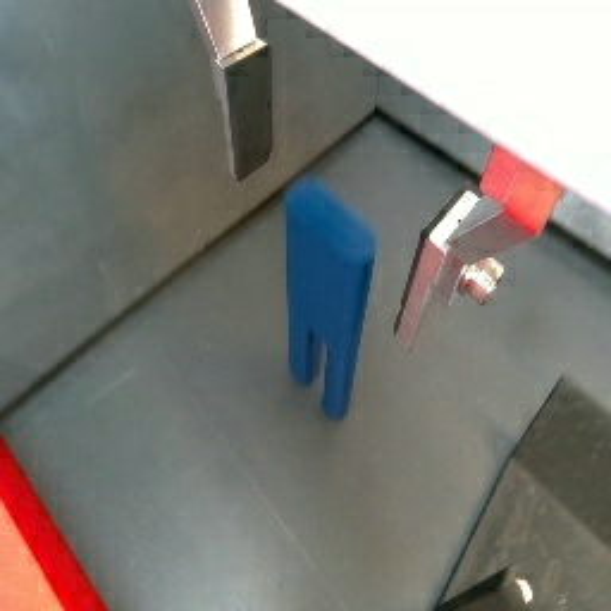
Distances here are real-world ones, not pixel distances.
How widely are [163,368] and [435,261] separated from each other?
0.17 m

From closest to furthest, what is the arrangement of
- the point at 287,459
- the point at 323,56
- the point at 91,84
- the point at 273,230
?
the point at 287,459 < the point at 91,84 < the point at 273,230 < the point at 323,56

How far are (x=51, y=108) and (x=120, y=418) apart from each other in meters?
0.14

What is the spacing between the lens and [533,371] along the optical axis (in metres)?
0.23

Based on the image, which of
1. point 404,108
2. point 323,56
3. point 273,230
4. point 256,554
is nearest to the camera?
point 256,554

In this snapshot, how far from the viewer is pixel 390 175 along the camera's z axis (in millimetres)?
312

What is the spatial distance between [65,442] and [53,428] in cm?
1.1

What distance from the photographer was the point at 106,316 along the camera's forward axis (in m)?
0.23

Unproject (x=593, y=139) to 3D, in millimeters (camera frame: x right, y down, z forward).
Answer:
(48, -21, 60)

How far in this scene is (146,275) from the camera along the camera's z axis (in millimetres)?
242

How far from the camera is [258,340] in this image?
0.773ft

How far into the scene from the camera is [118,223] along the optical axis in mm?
232

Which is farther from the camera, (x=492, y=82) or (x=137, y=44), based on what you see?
(x=137, y=44)

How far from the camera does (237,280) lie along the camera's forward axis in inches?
10.16

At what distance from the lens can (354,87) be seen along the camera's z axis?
1.078 feet

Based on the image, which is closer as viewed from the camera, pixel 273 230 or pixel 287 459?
pixel 287 459

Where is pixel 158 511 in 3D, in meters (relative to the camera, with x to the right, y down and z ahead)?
(-0.070, 0.077, 0.187)

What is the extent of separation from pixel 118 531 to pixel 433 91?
19.6 cm

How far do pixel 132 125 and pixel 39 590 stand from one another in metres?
0.19

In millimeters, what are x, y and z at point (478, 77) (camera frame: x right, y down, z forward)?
(34, -33, 70)

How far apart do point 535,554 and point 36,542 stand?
215mm

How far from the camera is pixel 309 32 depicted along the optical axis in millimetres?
301

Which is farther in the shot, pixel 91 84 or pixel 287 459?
pixel 91 84
